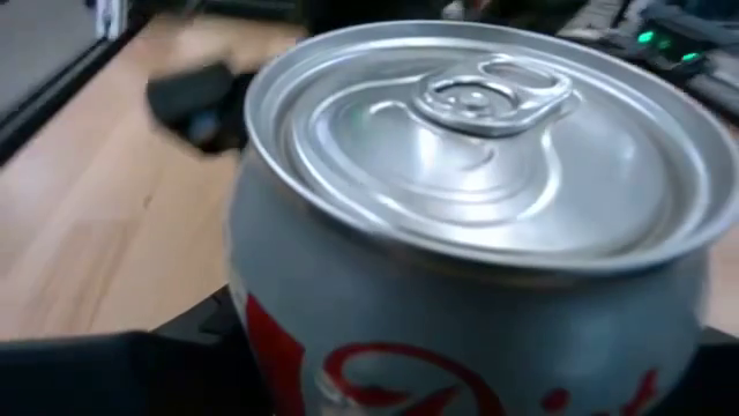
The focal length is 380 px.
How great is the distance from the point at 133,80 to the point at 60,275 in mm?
226

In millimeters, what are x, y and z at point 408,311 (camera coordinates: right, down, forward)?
(6, 16, 60)

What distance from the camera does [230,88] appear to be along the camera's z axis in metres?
0.133

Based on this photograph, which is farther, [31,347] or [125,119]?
[125,119]

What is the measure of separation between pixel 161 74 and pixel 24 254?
0.227 meters

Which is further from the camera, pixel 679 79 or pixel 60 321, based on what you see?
pixel 679 79

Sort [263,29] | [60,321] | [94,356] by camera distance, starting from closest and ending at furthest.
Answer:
[94,356] → [60,321] → [263,29]

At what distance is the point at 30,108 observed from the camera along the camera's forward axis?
28.2 centimetres

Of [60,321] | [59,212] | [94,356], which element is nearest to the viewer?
[94,356]

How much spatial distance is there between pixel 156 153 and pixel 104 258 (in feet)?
0.321

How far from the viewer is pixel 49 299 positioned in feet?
0.569

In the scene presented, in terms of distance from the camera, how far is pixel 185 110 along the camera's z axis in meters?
0.131

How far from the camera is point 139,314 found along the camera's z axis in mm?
174

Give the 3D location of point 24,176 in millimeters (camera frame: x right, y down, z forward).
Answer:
(-213, -21, 232)

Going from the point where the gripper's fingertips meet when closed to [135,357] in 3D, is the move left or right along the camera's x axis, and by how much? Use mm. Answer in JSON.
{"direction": "left", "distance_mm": 33}

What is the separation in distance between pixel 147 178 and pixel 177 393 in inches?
9.45

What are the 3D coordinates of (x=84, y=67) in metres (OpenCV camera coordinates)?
(-0.259, -0.130, 0.340)

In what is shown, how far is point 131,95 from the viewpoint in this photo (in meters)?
0.320

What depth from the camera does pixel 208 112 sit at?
133 mm

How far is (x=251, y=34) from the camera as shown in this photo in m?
0.465

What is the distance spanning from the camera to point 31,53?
0.344 meters

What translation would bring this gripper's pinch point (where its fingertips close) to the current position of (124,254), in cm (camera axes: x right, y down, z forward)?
(-14.0, 0.5, 8.9)

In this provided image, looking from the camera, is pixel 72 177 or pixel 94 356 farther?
pixel 72 177

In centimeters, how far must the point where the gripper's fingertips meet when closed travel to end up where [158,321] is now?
12.9

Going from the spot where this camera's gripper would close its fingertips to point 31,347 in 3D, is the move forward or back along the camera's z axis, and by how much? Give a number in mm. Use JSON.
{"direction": "back", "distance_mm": 72}

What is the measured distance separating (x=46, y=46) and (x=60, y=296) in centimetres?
31.7

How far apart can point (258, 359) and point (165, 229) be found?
0.588ft
